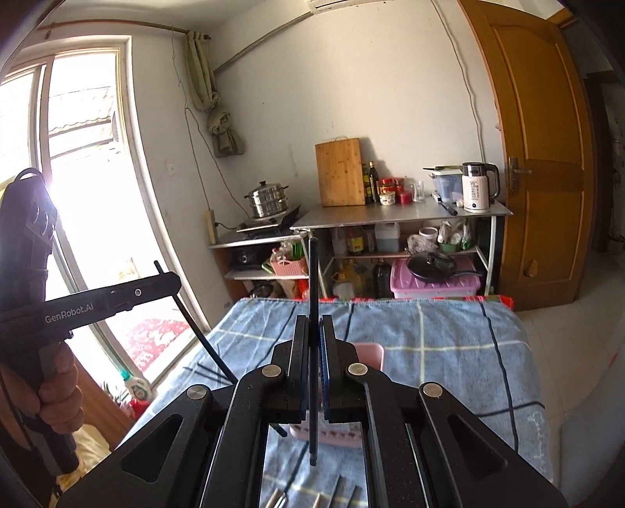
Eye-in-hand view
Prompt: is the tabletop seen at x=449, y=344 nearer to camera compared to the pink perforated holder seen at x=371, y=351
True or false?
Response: False

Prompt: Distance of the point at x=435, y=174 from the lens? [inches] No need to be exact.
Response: 46

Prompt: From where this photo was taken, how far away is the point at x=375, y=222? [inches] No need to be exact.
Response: 46

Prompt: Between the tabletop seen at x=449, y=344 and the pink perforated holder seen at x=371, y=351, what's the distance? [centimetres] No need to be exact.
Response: 22

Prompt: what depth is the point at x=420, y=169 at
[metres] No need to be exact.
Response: 1.34

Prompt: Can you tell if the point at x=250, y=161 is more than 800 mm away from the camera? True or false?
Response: True

